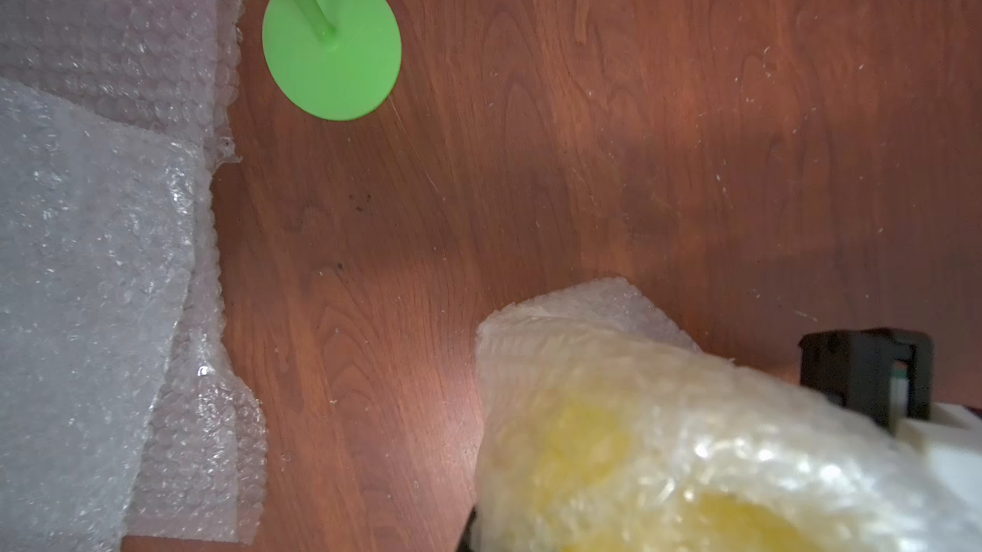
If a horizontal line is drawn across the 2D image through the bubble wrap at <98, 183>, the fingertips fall below it.
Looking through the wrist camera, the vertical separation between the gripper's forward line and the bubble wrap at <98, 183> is 5.7 cm up.
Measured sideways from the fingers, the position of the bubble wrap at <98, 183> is 21.6 cm left.
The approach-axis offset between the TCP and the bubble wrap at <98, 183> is 13.5 cm.
